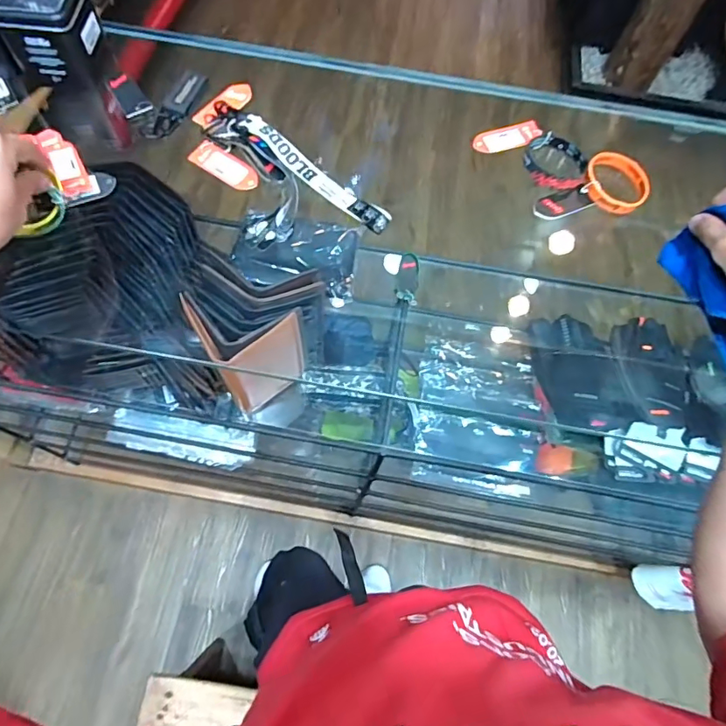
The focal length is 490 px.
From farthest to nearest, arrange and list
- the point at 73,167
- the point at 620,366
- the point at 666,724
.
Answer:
1. the point at 620,366
2. the point at 73,167
3. the point at 666,724

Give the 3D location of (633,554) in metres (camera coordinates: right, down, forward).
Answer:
(0.690, 0.490, 1.292)

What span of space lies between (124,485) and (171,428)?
2.162 ft

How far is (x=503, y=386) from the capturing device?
3.568 feet

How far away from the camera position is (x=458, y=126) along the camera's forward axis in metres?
2.19

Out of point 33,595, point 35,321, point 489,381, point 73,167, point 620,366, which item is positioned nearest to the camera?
point 73,167

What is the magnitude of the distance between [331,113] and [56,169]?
5.958 feet

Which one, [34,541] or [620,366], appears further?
[34,541]

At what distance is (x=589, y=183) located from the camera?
497mm

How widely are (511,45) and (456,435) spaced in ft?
7.18

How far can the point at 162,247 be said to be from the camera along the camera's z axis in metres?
0.69

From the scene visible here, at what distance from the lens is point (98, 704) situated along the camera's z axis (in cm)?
123.0

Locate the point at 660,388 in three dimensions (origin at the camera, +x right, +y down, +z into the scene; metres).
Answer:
(0.511, 0.043, 0.864)

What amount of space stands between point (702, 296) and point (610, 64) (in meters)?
2.24

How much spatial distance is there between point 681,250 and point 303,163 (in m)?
0.37

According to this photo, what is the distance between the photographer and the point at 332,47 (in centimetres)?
226.2

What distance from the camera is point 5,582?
1370mm

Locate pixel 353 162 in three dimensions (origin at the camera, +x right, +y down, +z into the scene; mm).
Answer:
(-45, -887, 2128)

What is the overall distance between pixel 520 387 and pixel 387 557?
2.286ft

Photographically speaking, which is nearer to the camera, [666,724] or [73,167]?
[666,724]

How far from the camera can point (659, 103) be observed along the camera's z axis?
2326mm

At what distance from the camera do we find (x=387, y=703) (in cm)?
29.0

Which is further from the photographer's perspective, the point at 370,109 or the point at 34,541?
the point at 370,109
